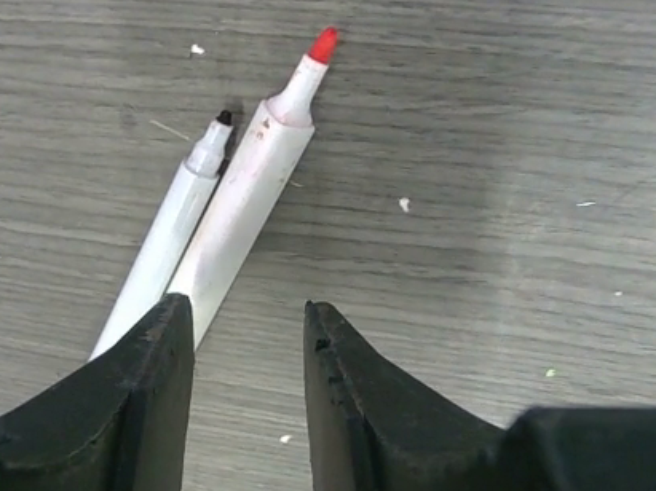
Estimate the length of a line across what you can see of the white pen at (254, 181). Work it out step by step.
Actual span ~ 1.3 cm
Edge pixels: (228, 168), (280, 195)
Apparent span = sqrt((280 - 228)**2 + (195 - 168)**2) = 59 px
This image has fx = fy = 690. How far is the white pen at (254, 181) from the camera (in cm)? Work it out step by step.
Distance = focal length * actual span / apparent span = 690 * 1.3 / 59 = 15.2 cm
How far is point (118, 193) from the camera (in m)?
0.166
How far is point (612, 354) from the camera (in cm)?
15.2
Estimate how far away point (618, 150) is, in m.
0.135
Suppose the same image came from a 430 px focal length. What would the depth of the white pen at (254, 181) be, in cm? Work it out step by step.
Distance = focal length * actual span / apparent span = 430 * 1.3 / 59 = 9.5 cm
